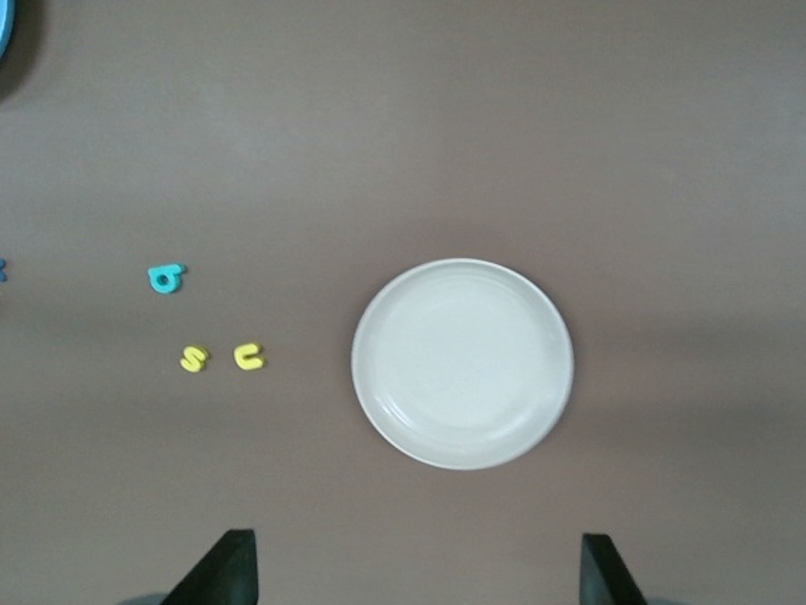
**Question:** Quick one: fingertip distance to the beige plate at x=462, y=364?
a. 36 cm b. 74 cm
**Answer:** a

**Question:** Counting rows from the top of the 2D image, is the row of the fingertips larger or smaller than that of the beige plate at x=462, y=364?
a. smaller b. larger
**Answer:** b

